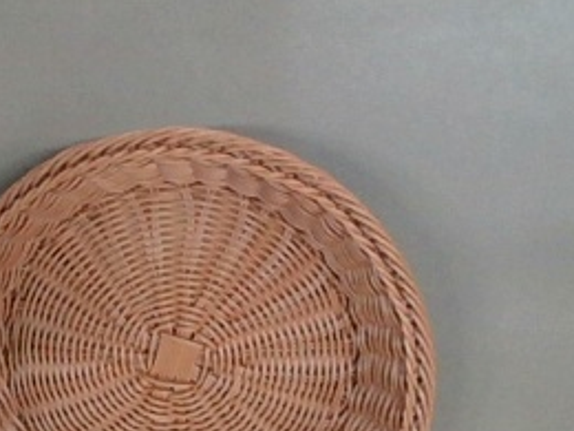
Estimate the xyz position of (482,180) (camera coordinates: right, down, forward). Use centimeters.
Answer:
(11.5, -2.2, 54.5)

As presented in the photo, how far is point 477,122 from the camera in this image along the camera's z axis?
53.9 centimetres

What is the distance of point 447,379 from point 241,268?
149 mm

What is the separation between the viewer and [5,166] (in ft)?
1.69

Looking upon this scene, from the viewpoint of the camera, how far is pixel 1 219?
474 millimetres

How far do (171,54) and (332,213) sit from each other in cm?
13.7

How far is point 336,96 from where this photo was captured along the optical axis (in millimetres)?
527

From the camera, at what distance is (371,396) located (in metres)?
0.53

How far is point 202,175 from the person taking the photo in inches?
19.71

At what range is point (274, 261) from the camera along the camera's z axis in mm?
528

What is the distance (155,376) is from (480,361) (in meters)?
0.20

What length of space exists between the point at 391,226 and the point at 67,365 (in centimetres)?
22.0

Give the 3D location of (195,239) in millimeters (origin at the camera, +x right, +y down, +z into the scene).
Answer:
(-57, 15, 522)

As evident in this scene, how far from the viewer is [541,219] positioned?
0.55 m

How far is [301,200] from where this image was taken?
0.49 meters

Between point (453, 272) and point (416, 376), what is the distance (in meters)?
0.08

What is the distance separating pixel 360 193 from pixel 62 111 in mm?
190

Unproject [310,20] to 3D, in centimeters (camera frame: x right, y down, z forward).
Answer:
(1.2, -11.6, 51.7)
